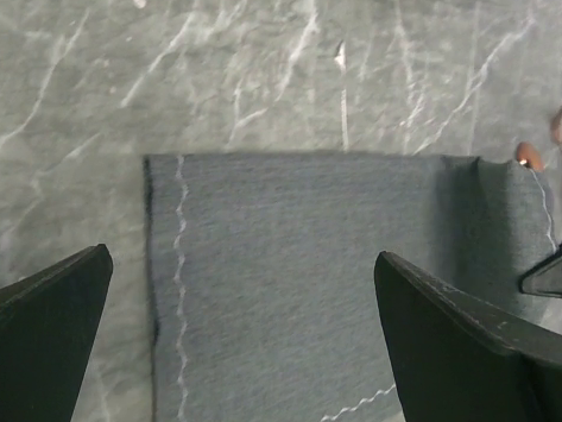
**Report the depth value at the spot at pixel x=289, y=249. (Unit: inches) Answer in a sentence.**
The distance from the camera to the spot at pixel x=289, y=249 is 14.4in.

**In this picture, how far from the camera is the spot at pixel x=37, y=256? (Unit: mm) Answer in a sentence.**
The spot at pixel x=37, y=256 is at a depth of 253mm.

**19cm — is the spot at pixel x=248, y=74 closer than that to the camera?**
no

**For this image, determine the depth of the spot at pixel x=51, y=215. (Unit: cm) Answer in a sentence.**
The camera is separated from the spot at pixel x=51, y=215 by 25.7cm.

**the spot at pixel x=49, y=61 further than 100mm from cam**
yes

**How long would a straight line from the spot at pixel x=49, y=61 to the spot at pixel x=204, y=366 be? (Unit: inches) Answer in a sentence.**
The distance of the spot at pixel x=49, y=61 from the spot at pixel x=204, y=366 is about 8.6in.

